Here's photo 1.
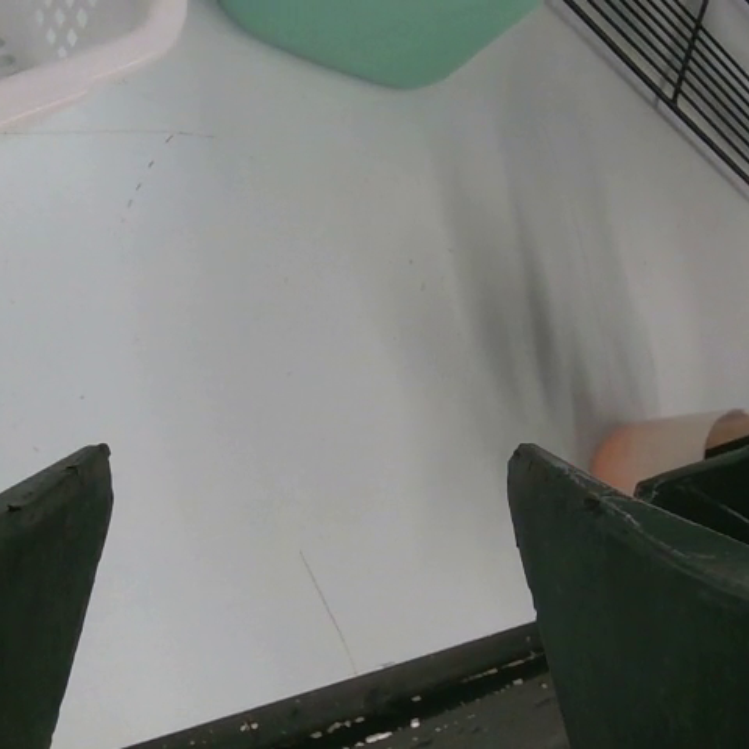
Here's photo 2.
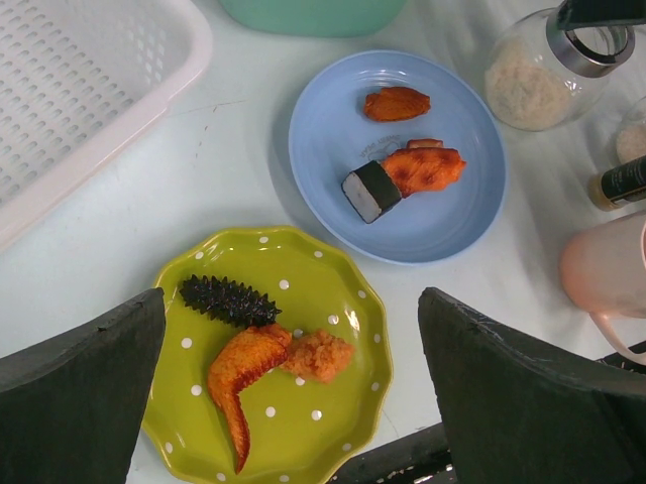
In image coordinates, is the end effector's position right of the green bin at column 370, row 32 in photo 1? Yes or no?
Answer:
no
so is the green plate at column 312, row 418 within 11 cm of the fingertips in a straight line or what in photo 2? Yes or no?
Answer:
no
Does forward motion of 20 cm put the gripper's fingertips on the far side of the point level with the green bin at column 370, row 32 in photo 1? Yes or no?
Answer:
no
